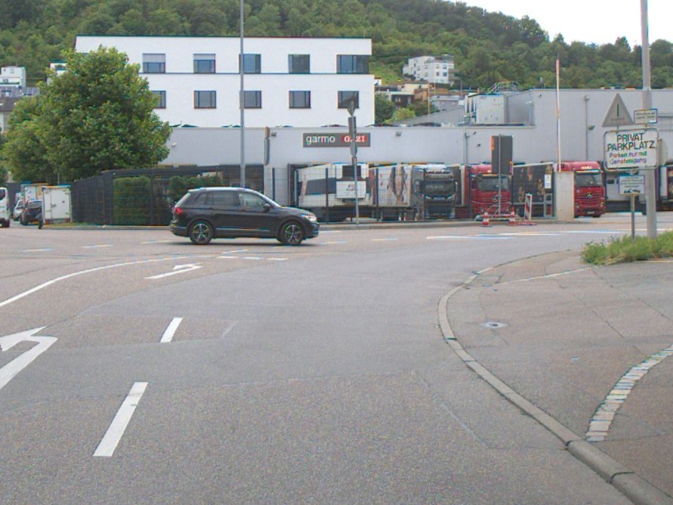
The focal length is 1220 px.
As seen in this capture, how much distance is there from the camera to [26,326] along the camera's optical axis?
47.8 ft

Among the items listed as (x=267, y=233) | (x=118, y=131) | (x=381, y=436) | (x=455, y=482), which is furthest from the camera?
(x=118, y=131)

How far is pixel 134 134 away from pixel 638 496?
56.3m

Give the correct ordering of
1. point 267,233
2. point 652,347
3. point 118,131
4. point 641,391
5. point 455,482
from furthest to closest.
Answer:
1. point 118,131
2. point 267,233
3. point 652,347
4. point 641,391
5. point 455,482

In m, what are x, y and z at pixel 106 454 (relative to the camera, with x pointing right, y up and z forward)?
(-1.40, -1.17, 7.35)

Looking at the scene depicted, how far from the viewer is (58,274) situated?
2398cm

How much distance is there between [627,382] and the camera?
1031 cm

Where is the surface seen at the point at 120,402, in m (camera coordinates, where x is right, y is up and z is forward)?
(-1.67, -1.10, 9.34)

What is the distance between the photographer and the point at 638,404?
9329 millimetres

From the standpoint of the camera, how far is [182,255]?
3158 centimetres

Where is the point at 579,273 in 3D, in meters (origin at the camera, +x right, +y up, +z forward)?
(4.86, -0.39, 24.87)

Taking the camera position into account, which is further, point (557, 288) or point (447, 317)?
point (557, 288)

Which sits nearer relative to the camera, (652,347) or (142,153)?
(652,347)

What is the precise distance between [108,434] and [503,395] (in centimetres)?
352

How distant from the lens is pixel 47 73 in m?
62.1

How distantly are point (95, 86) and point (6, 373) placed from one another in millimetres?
52786

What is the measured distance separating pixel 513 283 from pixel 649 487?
16.4m

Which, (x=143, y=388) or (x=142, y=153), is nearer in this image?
(x=143, y=388)

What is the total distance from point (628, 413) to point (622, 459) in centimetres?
147

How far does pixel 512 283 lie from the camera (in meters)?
23.1

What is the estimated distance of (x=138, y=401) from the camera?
30.6 ft

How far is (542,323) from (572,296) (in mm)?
4217

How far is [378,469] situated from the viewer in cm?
725
